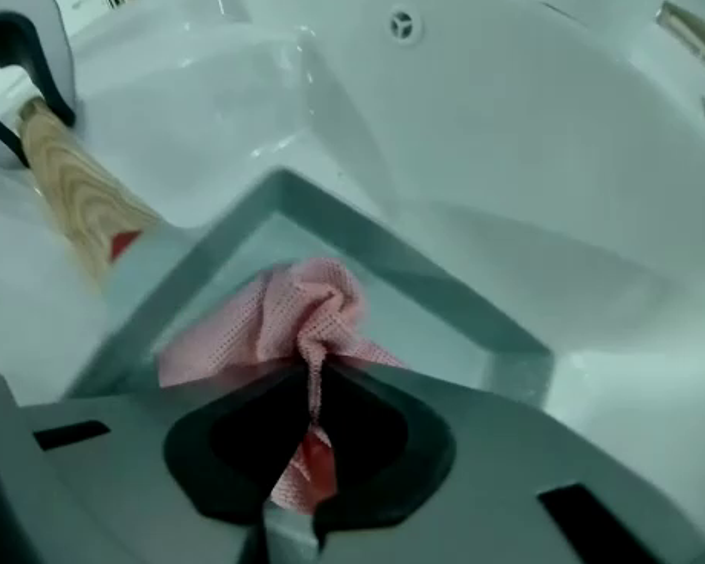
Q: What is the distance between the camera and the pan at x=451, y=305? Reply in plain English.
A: The pan at x=451, y=305 sits about 14.1 cm away.
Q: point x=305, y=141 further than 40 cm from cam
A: no
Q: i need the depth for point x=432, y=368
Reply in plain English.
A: That's 14.6 cm.
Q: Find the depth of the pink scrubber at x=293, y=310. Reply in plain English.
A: Roughly 11.0 cm from the viewpoint.
